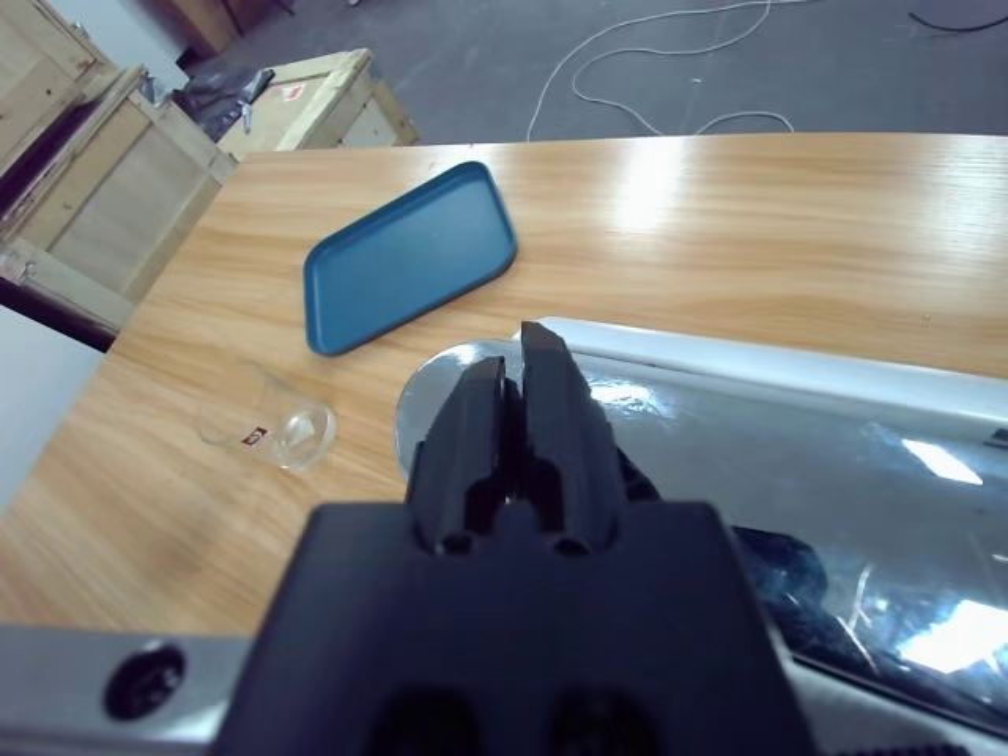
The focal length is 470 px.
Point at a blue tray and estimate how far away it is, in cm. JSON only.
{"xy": [438, 240], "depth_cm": 47.0}
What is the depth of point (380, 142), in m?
1.243
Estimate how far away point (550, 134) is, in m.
1.663
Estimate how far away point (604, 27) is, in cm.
181.1
